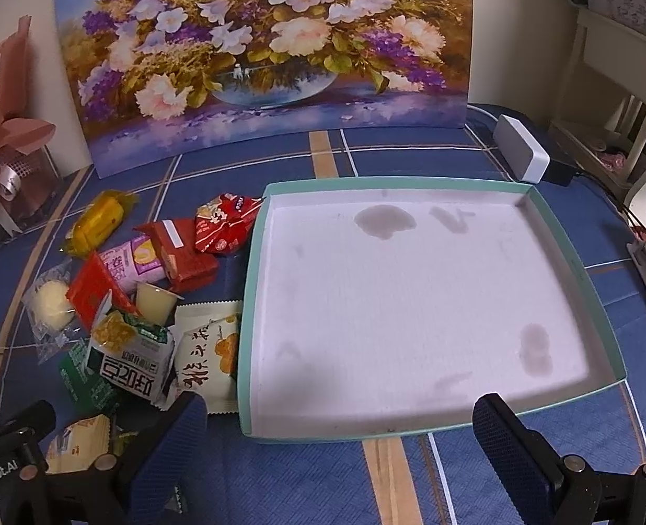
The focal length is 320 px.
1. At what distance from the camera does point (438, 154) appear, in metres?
0.388 metres
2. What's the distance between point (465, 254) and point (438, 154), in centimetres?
17.7 centimetres
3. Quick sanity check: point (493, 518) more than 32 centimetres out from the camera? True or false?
false
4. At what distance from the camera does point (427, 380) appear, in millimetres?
205 millimetres
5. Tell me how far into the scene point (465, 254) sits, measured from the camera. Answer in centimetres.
27.6 centimetres
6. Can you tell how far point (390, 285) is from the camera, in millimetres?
258 millimetres
